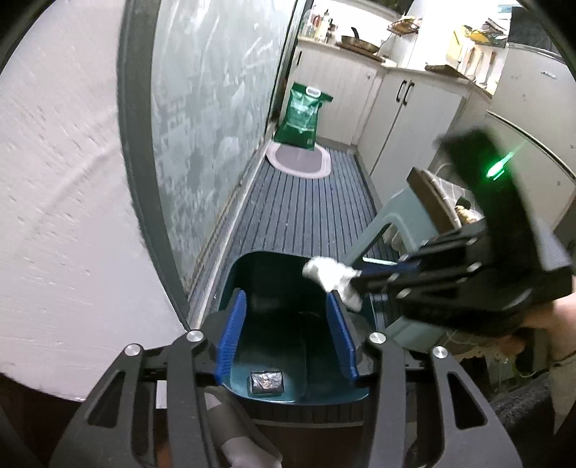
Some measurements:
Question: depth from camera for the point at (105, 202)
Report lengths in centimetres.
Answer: About 9.5 centimetres.

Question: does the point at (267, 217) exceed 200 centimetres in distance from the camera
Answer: No.

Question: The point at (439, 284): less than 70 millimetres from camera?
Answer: No.

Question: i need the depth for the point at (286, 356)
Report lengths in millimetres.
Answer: About 481 millimetres.

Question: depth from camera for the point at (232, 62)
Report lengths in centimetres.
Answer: About 29.4 centimetres.

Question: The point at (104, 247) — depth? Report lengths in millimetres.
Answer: About 101 millimetres.

